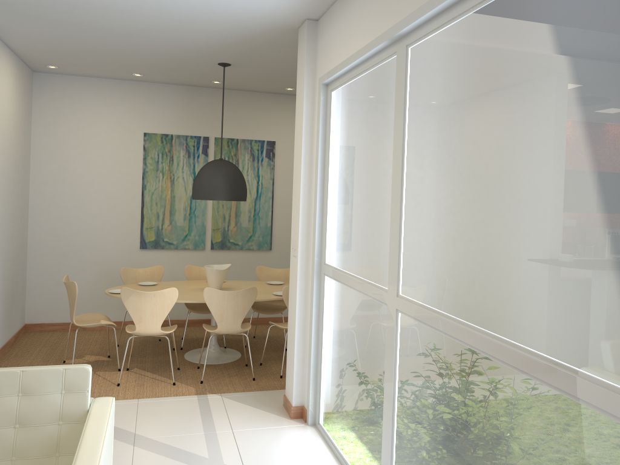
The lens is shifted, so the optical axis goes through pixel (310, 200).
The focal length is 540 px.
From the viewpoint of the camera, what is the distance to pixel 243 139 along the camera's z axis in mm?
7253

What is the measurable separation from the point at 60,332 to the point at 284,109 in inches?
160

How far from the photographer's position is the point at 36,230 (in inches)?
260

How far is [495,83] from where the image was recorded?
6.84 ft

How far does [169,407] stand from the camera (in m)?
4.41

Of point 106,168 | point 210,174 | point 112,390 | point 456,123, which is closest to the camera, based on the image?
point 456,123

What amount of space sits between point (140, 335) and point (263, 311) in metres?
1.66

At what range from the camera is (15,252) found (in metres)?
6.01

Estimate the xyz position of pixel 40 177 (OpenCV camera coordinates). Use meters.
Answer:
(-3.31, -0.29, 6.60)

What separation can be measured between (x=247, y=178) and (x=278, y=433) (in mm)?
3903

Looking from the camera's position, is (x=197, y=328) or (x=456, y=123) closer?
(x=456, y=123)

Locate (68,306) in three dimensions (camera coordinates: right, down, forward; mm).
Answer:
(-3027, 1324, 6707)

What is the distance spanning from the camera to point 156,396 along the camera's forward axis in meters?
4.65

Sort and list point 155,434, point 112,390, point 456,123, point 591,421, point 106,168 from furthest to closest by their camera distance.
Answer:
1. point 106,168
2. point 112,390
3. point 155,434
4. point 456,123
5. point 591,421

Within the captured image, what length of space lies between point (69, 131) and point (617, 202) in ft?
21.4

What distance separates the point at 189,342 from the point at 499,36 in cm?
533

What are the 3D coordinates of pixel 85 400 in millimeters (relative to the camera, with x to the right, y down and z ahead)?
(-1053, 937, 2515)

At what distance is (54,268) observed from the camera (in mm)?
6658

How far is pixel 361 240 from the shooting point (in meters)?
3.40

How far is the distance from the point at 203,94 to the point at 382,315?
493 centimetres

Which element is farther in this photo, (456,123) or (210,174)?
(210,174)

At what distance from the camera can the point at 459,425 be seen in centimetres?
225

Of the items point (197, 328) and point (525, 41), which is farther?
point (197, 328)
